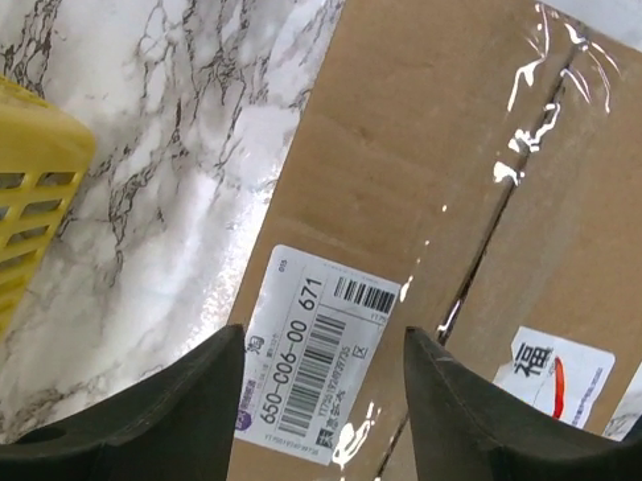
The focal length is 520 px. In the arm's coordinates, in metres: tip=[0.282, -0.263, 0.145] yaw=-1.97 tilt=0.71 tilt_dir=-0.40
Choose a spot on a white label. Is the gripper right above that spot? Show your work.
White label: at (321, 313)
Going straight down, the gripper lands at: (326, 311)
Offset right in the picture ≈ -0.002 m
Offset up in the picture ≈ -0.001 m
Picture right, in the arm's axes = (cos(yaw), sin(yaw)) = (cos(-1.97), sin(-1.97)) = (-0.389, -0.921)
Picture up, in the arm's axes = (-sin(yaw), cos(yaw)) = (0.921, -0.389)
Move = offset right × picture right + offset up × picture up = -0.002 × (-0.389, -0.921) + (-0.001) × (0.921, -0.389) = (0.000, 0.002) m
Target = tip + move = (0.282, -0.263) + (0.000, 0.002) = (0.282, -0.261) m
Length of the move = √(0.000² + 0.002²) = 0.002 m
Lined up (within 0.02 m)? 0.002 < 0.02, so yes
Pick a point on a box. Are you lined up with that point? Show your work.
Box: at (460, 91)
Going straight down, the gripper lands at: (326, 311)
Offset right in the picture ≈ 0.044 m
Offset up in the picture ≈ 0.073 m
Picture right, in the arm's axes = (cos(yaw), sin(yaw)) = (cos(-1.97), sin(-1.97)) = (-0.389, -0.921)
Picture up, in the arm's axes = (-sin(yaw), cos(yaw)) = (0.921, -0.389)
Move = offset right × picture right + offset up × picture up = 0.044 × (-0.389, -0.921) + 0.073 × (0.921, -0.389) = (0.050, -0.069) m
Target = tip + move = (0.282, -0.263) + (0.050, -0.069) = (0.332, -0.332) m
Length of the move = √(0.050² + (-0.069)²) = 0.085 m
Lined up (within 0.02 m)? 0.085 ≥ 0.02, so no
